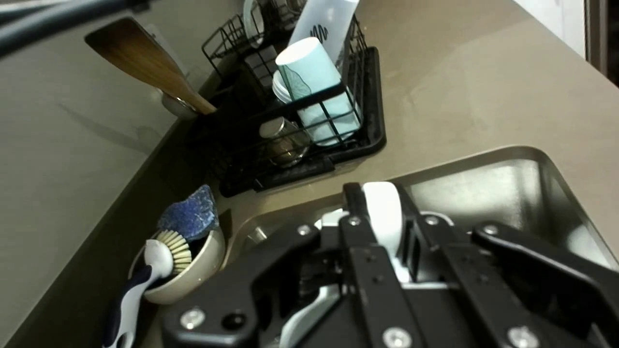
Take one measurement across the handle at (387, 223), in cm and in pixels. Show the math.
True span ≈ 3.4 cm
Edges: (378, 181), (395, 254)
Span in pixels = √((395 - 378)² + (254 - 181)²) = 75 px
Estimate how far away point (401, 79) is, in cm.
62.3
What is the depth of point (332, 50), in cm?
55.2
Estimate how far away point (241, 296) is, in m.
0.09
